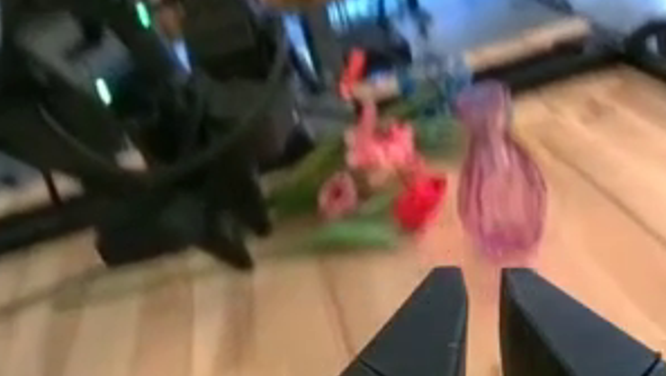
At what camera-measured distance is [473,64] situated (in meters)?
0.79

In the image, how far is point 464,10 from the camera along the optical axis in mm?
4212

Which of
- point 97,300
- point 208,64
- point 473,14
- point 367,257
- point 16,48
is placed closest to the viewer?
point 16,48

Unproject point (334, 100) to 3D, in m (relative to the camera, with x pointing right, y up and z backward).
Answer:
(0.004, 0.088, -0.741)

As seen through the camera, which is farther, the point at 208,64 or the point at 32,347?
the point at 208,64

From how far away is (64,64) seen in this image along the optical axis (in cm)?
39.9

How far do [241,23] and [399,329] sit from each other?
58.8 cm

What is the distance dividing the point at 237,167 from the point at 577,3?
12.079 feet

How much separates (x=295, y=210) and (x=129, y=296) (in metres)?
0.15

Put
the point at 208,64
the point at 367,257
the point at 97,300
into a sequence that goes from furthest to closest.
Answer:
the point at 208,64 > the point at 97,300 > the point at 367,257

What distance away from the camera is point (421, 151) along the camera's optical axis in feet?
2.13

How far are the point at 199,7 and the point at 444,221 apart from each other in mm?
285

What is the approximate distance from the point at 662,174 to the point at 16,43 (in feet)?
1.40

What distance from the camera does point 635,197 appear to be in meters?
0.50

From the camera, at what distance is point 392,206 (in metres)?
0.56

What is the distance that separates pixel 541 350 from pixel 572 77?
0.70 metres

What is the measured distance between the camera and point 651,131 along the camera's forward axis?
1.912ft

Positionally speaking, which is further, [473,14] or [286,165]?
[473,14]

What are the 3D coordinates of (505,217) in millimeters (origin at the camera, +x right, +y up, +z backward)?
(112, -19, -465)

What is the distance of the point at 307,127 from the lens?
72.3 cm

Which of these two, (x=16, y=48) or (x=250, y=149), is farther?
(x=250, y=149)

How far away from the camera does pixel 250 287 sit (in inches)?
21.55

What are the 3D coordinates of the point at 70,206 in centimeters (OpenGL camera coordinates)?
(-25.0, -1.7, -74.6)
